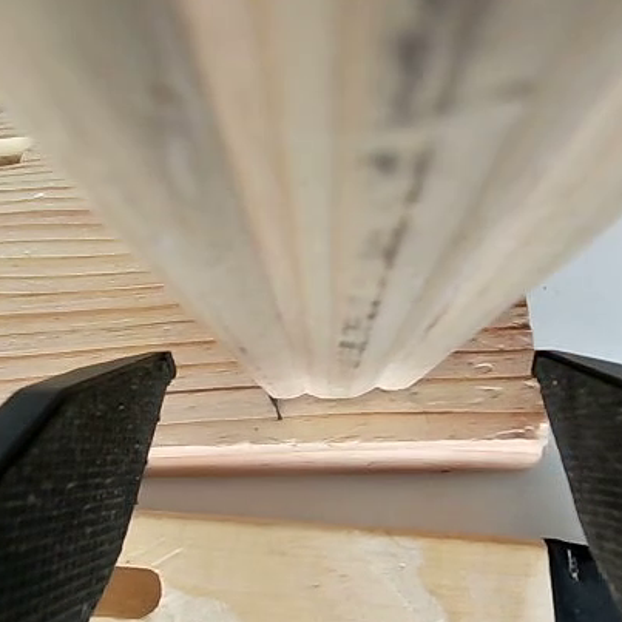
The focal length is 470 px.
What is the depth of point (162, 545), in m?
0.110
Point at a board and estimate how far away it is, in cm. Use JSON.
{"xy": [270, 594], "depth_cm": 10.4}
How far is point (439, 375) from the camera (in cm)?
11.7
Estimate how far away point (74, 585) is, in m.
0.066
